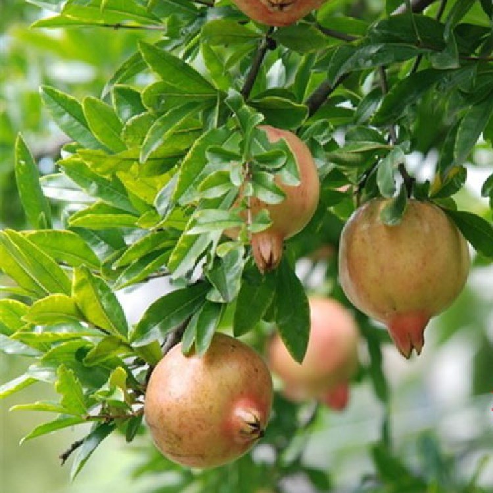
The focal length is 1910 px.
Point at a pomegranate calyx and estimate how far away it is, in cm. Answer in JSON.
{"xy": [409, 332], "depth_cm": 112.3}
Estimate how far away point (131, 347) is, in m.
1.165
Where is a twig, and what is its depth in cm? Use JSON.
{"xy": [393, 137], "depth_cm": 116.4}
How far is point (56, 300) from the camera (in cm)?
114.3
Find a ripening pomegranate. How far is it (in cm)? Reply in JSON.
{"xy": [402, 268], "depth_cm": 111.1}
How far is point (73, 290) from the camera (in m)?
1.151
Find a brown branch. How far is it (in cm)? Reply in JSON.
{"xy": [257, 63], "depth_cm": 112.9}
